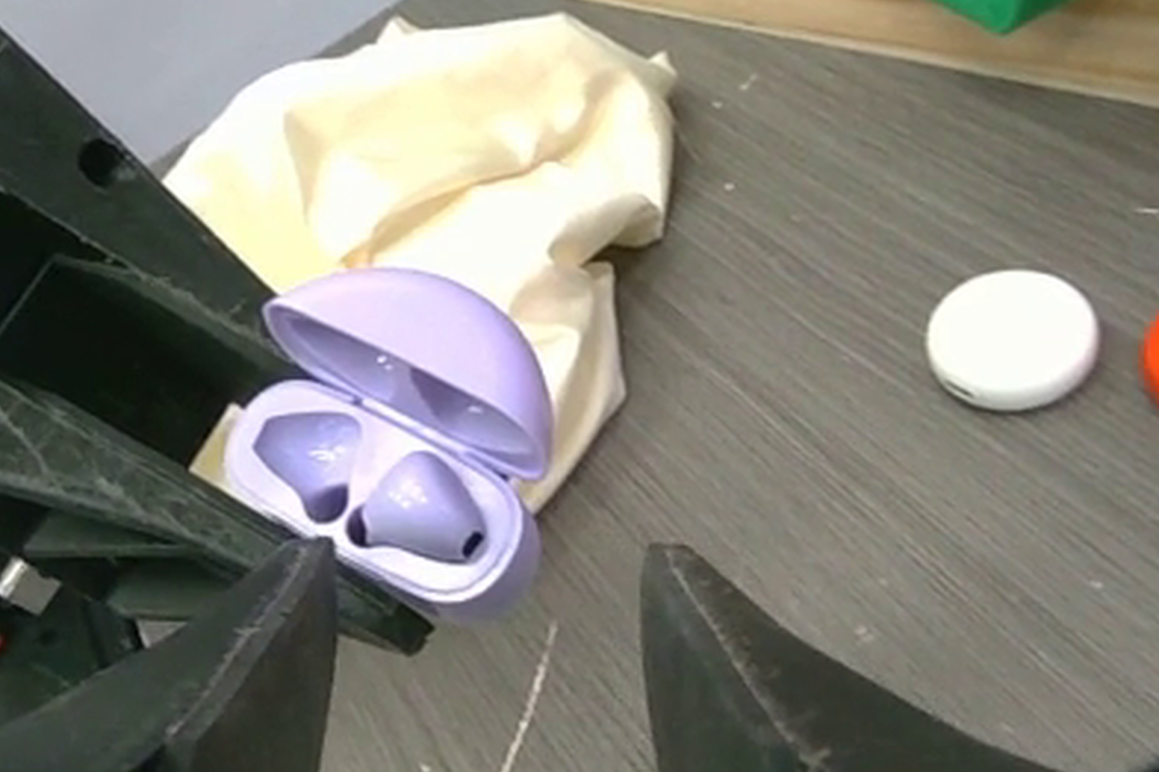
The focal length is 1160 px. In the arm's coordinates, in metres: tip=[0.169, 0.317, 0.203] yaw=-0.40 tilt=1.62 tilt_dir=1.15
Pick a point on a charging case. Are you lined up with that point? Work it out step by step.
Charging case: pixel (417, 369)
Where the gripper would land if it went straight down: (495, 582)
Offset right in the image ≈ -0.005 m
Offset up in the image ≈ 0.022 m
Image right, in the arm's axes = (cos(yaw), sin(yaw)) = (cos(-0.40), sin(-0.40)) = (0.921, -0.389)
Image up, in the arm's axes = (-sin(yaw), cos(yaw)) = (0.389, 0.921)
Move = offset right × image right + offset up × image up = -0.005 × (0.921, -0.389) + 0.022 × (0.389, 0.921) = (0.004, 0.022) m
New position = tip + move = (0.169, 0.317) + (0.004, 0.022) = (0.173, 0.339) m
Distance to move = √(0.004² + 0.022²) = 0.022 m
Lined up (within 0.02 m)? 0.022 ≥ 0.02, so no
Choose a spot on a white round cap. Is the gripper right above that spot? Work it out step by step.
White round cap: pixel (1013, 340)
Where the gripper would land if it went straight down: (495, 582)
Offset right in the image ≈ 0.108 m
Offset up in the image ≈ 0.168 m
Image right, in the arm's axes = (cos(yaw), sin(yaw)) = (cos(-0.40), sin(-0.40)) = (0.921, -0.389)
Image up, in the arm's axes = (-sin(yaw), cos(yaw)) = (0.389, 0.921)
Move = offset right × image right + offset up × image up = 0.108 × (0.921, -0.389) + 0.168 × (0.389, 0.921) = (0.165, 0.113) m
New position = tip + move = (0.169, 0.317) + (0.165, 0.113) = (0.334, 0.430) m
Distance to move = √(0.165² + 0.113²) = 0.200 m
Lined up (within 0.02 m)? 0.200 ≥ 0.02, so no
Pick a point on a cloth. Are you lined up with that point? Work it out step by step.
Cloth: pixel (482, 157)
Where the gripper would land if it went straight down: (495, 582)
Offset right in the image ≈ -0.050 m
Offset up in the image ≈ 0.288 m
Image right, in the arm's axes = (cos(yaw), sin(yaw)) = (cos(-0.40), sin(-0.40)) = (0.921, -0.389)
Image up, in the arm's axes = (-sin(yaw), cos(yaw)) = (0.389, 0.921)
Move = offset right × image right + offset up × image up = -0.050 × (0.921, -0.389) + 0.288 × (0.389, 0.921) = (0.066, 0.285) m
New position = tip + move = (0.169, 0.317) + (0.066, 0.285) = (0.235, 0.602) m
Distance to move = √(0.066² + 0.285²) = 0.293 m
Lined up (within 0.02 m)? 0.293 ≥ 0.02, so no
